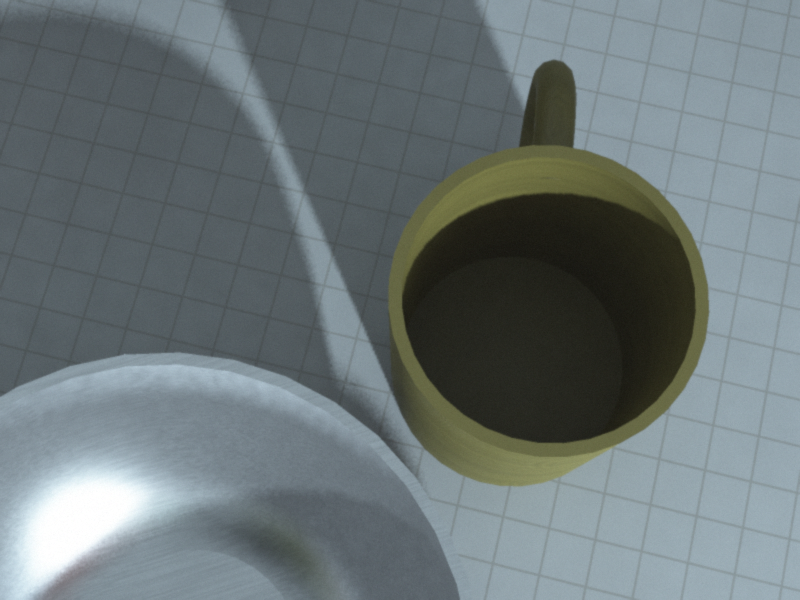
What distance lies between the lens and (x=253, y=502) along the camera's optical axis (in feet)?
1.057

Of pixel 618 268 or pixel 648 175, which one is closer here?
pixel 618 268

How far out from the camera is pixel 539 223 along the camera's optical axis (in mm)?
310

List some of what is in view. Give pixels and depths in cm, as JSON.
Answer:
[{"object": "mug", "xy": [542, 304], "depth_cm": 34.2}]

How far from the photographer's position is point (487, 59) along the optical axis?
0.364 meters

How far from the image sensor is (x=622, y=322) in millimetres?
329

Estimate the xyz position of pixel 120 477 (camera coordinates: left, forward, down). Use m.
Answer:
(0.078, 0.318, 0.049)

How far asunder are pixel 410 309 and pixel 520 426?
0.157ft

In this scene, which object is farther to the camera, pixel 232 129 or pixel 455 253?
pixel 232 129

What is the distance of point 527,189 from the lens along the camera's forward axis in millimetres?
284

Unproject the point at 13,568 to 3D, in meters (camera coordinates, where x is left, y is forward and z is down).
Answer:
(0.106, 0.312, 0.073)

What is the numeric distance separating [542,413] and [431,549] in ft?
0.226

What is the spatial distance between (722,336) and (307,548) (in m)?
0.138

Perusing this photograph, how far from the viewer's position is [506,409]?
335 mm

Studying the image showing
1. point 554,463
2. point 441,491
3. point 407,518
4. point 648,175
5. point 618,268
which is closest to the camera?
point 554,463

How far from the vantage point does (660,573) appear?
0.328 metres

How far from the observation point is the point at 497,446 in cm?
24.7

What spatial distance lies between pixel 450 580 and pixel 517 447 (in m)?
0.047
